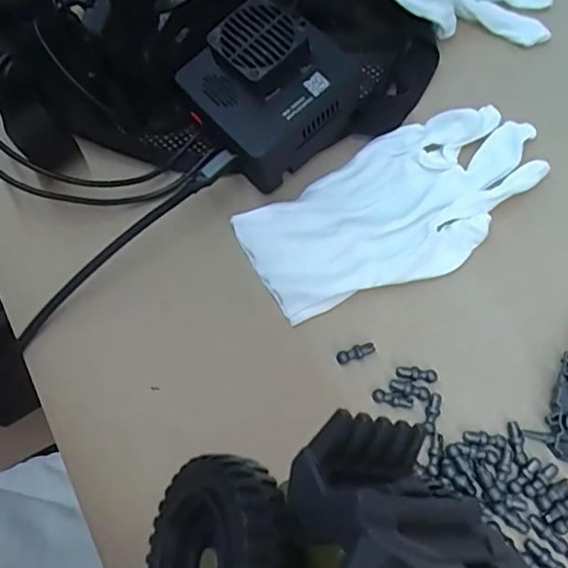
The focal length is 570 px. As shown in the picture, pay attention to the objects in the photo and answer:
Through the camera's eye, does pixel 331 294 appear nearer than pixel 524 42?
Yes

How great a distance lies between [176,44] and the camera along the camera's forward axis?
0.33 m

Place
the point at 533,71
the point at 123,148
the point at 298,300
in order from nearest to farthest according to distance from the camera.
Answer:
1. the point at 298,300
2. the point at 123,148
3. the point at 533,71

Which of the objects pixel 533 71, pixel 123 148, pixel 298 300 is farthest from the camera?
pixel 533 71

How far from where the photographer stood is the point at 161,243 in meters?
0.32

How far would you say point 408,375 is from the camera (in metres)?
0.29

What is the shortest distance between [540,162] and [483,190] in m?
0.04

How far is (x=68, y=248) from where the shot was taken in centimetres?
35.6

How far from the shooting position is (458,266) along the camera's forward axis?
0.32 metres

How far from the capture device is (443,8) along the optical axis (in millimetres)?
367

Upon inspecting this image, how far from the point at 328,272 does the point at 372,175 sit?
7.2 cm

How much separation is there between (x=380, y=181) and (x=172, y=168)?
4.86 inches

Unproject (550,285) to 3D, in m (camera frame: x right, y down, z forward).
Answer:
(0.147, 0.001, 0.310)

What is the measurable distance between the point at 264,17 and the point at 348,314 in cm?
17.3

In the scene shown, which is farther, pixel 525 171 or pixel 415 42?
pixel 415 42

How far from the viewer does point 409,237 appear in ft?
1.04

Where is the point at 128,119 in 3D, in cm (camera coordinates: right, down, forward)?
(-9.0, -9.6, 33.2)

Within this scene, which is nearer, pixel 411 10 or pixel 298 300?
pixel 298 300

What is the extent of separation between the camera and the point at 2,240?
353mm

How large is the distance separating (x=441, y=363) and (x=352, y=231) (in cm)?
8.7

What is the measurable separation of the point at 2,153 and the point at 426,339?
248 mm

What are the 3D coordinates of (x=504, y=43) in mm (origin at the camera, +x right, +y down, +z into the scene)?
(149, -162, 380)

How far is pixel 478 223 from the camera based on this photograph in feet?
1.05
